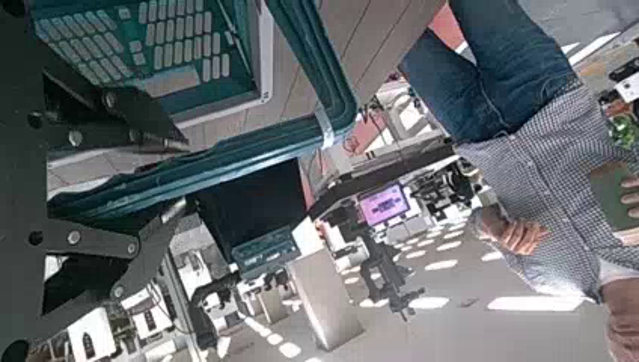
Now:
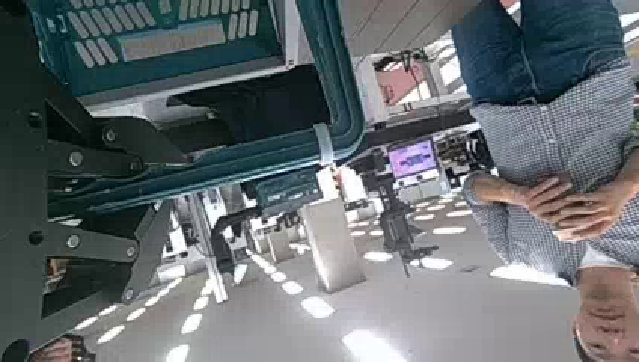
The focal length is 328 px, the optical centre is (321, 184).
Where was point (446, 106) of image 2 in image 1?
[410, 149]
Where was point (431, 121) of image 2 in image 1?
[396, 165]
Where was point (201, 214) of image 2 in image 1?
[176, 288]
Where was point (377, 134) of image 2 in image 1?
[344, 186]
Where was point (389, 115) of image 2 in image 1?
[353, 165]
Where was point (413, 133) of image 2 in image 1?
[381, 178]
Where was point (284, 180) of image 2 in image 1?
[259, 242]
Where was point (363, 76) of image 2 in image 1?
hidden
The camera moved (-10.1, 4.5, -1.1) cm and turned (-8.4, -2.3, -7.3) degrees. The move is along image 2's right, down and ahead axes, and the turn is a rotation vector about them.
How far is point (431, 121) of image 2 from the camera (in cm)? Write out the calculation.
Match in image 1: (396, 165)
Lens distortion: small
Corrected for the turn = (396, 165) rotated by (8.4, 2.3, 7.3) degrees = (416, 127)
Shift in x = 416 - 431 = -15 px
Pixels from centre = 416 - 321 = 95 px
Depth = (focal length * move right - pixels from centre * move ahead) / shift = (328 * (-10.1) - 95 * (-1.1)) / (-15) = (-3312.8 - (-104.5)) / (-15) = -3208.3 / (-15) = 213.9 cm
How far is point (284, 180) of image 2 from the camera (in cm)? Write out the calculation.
Match in image 1: (259, 242)
Lens distortion: small
Corrected for the turn = (259, 242) rotated by (8.4, 2.3, 7.3) degrees = (270, 186)
Shift in x = 270 - 284 = -14 px
Pixels from centre = 270 - 321 = -51 px
Depth = (focal length * move right - pixels from centre * move ahead) / shift = (328 * (-10.1) - (-51) * (-1.1)) / (-14) = (-3312.8 - 56.1) / (-14) = -3368.9 / (-14) = 240.6 cm
